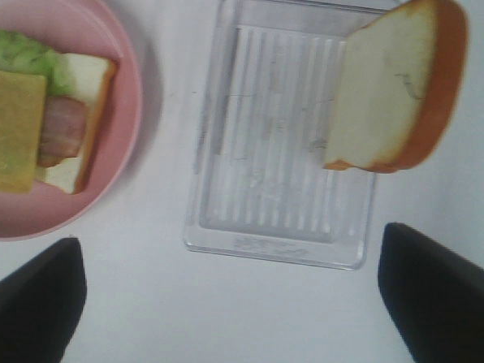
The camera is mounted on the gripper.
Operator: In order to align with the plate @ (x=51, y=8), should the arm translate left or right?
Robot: Left.
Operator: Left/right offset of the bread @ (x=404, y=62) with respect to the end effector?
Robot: Right by 10.3 cm.
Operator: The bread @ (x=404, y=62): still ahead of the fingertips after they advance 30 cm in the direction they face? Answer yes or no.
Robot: No.
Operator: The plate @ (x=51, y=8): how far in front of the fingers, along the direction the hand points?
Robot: 25.0 cm.
